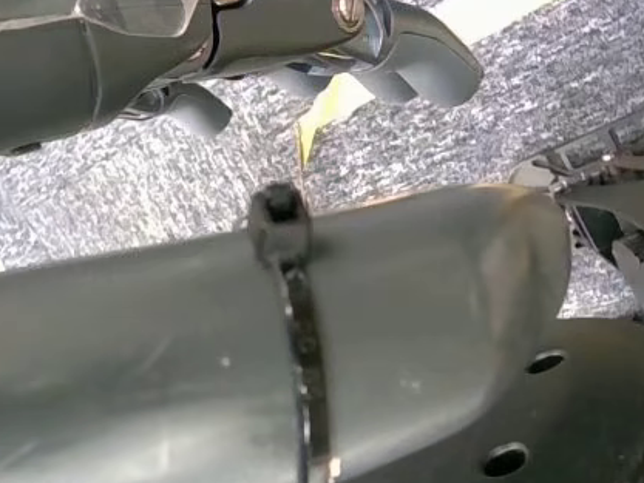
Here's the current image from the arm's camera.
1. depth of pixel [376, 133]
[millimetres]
About 705 millimetres.
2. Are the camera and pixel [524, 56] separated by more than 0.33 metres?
Yes
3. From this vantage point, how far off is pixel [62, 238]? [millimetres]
Roughly 1000 millimetres from the viewpoint.
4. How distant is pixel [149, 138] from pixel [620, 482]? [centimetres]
Around 80.0 centimetres, point to point.
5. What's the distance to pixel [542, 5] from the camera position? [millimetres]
585 millimetres or so.
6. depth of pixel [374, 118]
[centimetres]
Roughly 70.0 centimetres from the viewpoint.
